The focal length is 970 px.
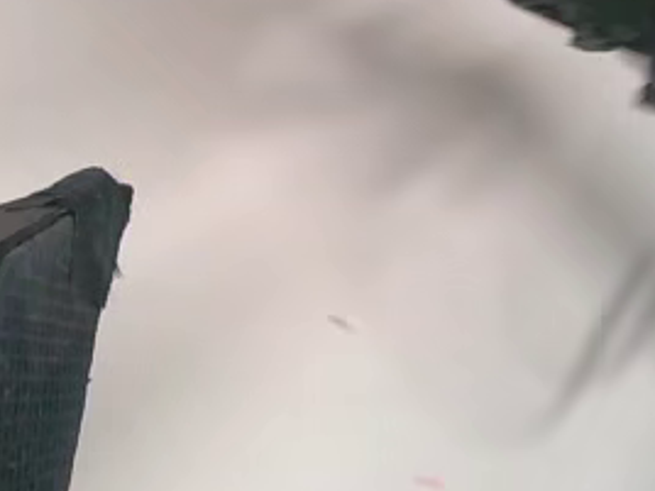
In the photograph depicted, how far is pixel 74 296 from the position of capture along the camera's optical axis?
3.62 inches

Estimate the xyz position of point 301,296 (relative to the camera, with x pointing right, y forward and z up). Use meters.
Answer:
(-0.007, 0.265, -0.013)

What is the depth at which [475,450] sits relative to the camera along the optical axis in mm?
289

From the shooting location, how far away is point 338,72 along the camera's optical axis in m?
0.318

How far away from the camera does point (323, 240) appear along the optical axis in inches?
11.04

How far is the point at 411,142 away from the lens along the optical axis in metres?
0.330

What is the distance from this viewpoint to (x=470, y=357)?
1.001 feet

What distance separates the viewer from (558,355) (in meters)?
0.339

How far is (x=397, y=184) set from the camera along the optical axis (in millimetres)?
316

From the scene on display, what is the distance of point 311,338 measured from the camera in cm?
26.1
